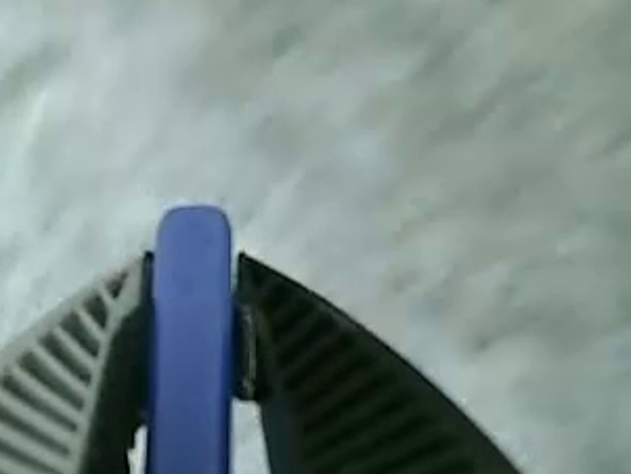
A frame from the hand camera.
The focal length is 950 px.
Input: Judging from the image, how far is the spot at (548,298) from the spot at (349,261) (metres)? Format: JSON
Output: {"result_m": 0.039}
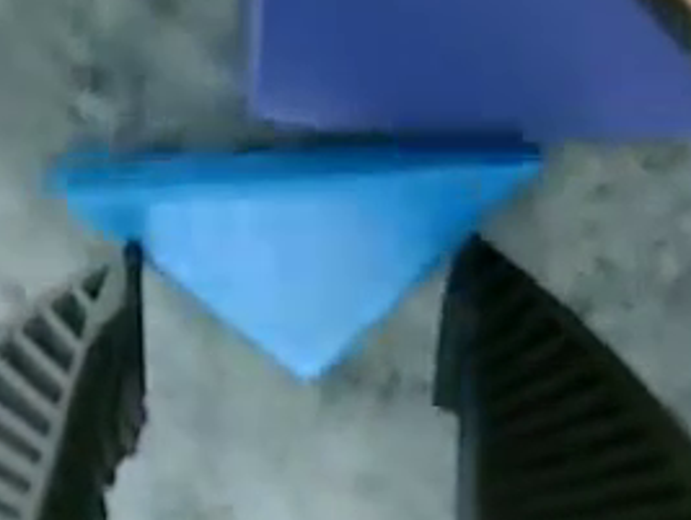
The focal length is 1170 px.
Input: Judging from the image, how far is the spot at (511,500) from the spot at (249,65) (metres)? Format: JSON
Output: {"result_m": 0.048}
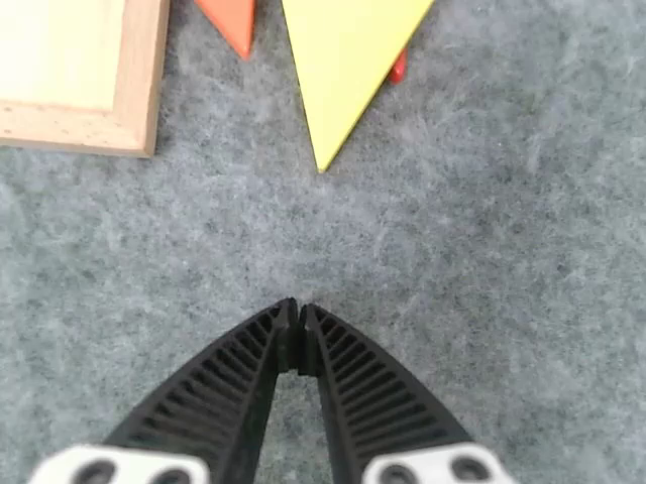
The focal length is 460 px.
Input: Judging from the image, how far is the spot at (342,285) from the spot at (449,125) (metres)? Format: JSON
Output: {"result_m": 0.062}
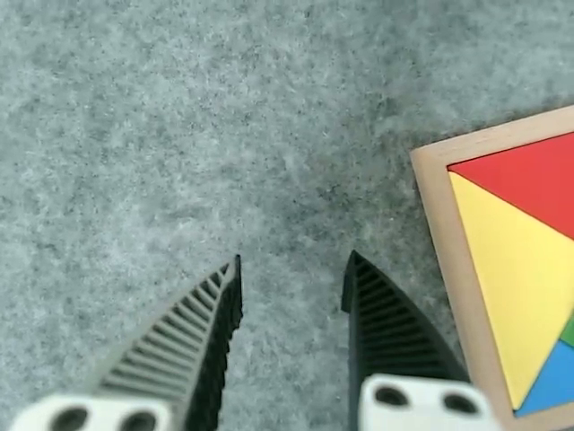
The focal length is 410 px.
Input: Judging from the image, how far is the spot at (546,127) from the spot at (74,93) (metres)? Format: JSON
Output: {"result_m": 0.184}
